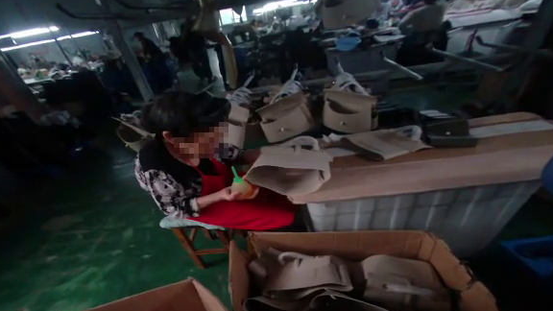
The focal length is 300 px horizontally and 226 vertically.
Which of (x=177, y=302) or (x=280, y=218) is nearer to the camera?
(x=177, y=302)

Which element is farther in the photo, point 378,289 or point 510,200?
point 510,200

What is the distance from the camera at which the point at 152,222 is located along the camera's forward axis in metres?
1.727

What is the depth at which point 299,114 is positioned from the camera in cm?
155.4

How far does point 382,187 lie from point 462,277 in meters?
0.406

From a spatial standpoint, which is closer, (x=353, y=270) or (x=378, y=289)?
(x=378, y=289)

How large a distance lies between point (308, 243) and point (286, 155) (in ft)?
1.378

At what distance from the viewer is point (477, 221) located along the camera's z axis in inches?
43.94

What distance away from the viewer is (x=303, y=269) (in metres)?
0.925

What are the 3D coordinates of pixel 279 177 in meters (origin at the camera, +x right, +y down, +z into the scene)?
(0.008, 0.094, 1.011)

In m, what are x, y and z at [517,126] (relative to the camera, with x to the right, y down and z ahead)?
(0.877, -0.120, 1.289)

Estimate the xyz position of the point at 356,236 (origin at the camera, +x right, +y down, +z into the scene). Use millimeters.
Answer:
(287, 376, 1040)

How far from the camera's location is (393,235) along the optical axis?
1018 mm

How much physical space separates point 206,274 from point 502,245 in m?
1.256

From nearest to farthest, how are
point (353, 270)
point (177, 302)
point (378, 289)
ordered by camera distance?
point (177, 302)
point (378, 289)
point (353, 270)

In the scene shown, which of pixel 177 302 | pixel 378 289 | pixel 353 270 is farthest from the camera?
pixel 353 270

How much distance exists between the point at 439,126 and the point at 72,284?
77.45 inches

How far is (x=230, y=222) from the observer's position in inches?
39.53

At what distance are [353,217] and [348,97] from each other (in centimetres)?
76.4

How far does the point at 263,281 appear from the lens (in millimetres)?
938

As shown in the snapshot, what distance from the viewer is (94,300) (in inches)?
46.84

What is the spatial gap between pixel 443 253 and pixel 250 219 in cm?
62.0

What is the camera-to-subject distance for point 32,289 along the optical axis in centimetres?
123.8
